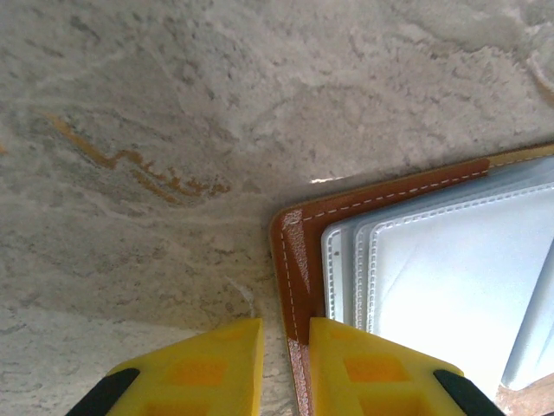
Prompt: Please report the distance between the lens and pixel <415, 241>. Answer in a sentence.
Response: The camera is separated from pixel <415, 241> by 3.3 inches.

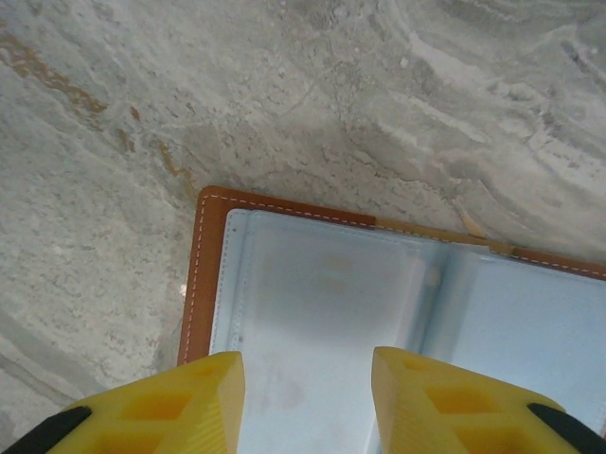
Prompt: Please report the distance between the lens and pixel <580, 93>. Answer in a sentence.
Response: The camera is separated from pixel <580, 93> by 4.2 inches.

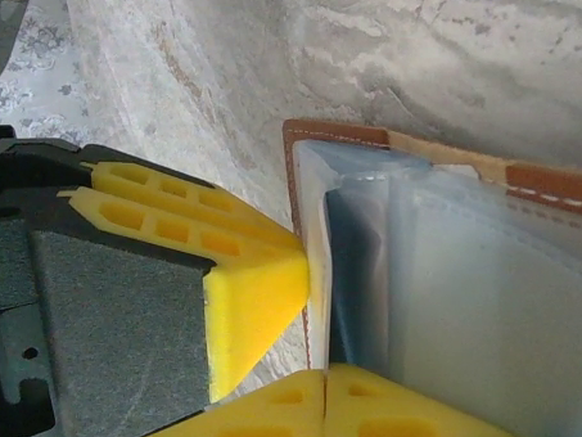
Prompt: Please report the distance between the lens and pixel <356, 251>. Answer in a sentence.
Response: The camera is separated from pixel <356, 251> by 3.7 inches.

